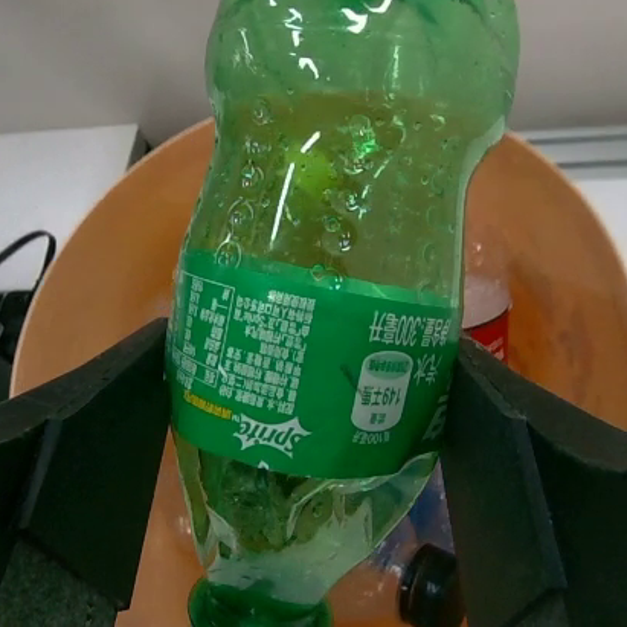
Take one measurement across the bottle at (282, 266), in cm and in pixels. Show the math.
True span ≈ 5.8 cm
Opposite edges: (182, 253), (461, 291)
Span in the image = √((461 - 182)² + (291 - 253)²) = 282 px
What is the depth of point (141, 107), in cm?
60.2
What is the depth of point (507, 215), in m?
0.28
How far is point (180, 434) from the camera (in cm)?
11.9
